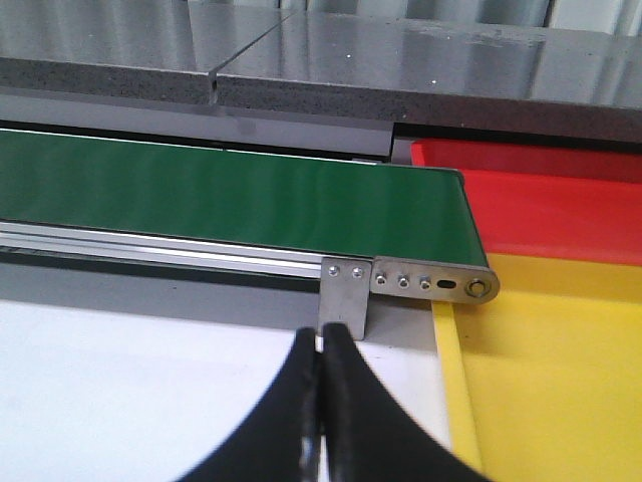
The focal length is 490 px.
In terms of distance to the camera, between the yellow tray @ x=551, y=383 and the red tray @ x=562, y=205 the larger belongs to the red tray.
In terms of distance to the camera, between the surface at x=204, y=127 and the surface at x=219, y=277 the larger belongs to the surface at x=204, y=127.
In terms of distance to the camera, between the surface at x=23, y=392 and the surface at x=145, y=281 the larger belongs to the surface at x=145, y=281.
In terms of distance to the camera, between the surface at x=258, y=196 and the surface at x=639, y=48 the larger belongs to the surface at x=639, y=48.
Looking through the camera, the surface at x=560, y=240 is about 0.48 m away.
